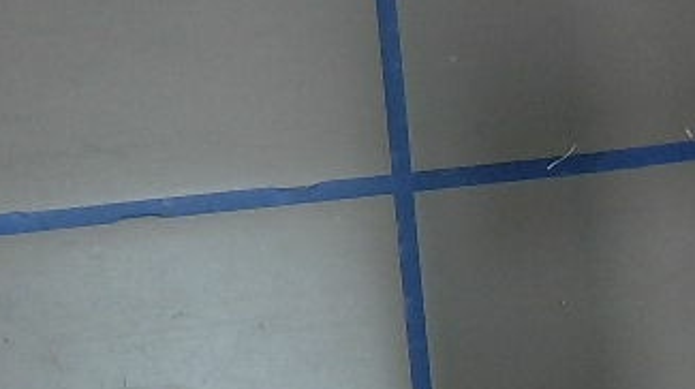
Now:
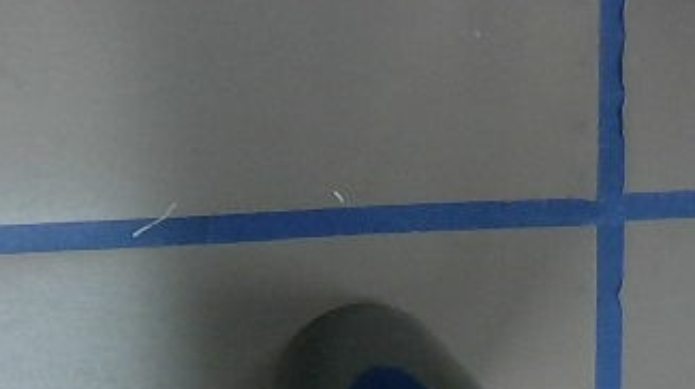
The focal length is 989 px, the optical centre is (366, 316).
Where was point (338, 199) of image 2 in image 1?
[689, 135]
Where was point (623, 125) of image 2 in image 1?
out of view
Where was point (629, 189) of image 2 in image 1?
out of view
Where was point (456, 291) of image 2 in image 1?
out of view
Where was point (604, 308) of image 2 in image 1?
out of view
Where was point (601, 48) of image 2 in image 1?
out of view
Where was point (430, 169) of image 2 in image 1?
out of view
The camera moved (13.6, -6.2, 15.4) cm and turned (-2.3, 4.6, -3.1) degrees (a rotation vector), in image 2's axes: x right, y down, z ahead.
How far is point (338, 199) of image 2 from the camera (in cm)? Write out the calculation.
Same point in image 1: (689, 135)
Lens distortion: small
With the camera's turn undone = (689, 135) rotated by (2.3, -4.6, 3.1) degrees = (615, 114)
Disparity in x = 615 - 338 = 277 px
Pixels from centre = 615 - 366 = 249 px
Depth = (focal length * move right - pixels from centre * move ahead) / disparity = (989 * 13.6 - 249 * 15.4) / 277 = (13450.4 - 3834.6) / 277 = 9615.8 / 277 = 34.7 cm
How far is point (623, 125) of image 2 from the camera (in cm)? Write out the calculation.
Same point in image 1: out of view, so can't triangulate
Depth: about 35.0 cm
